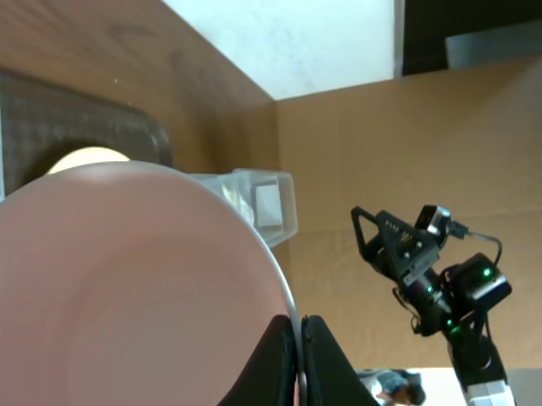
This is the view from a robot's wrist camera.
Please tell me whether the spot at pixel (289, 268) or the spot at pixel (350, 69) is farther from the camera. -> The spot at pixel (289, 268)
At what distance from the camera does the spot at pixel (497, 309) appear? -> Approx. 35.7 in
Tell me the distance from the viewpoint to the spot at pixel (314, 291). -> Approx. 41.9 in
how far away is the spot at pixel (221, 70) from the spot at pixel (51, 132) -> Approx. 18.5 in
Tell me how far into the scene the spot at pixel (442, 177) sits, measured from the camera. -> Approx. 37.8 in
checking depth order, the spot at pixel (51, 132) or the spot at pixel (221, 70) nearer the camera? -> The spot at pixel (51, 132)
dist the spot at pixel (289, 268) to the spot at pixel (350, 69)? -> Approx. 22.9 in
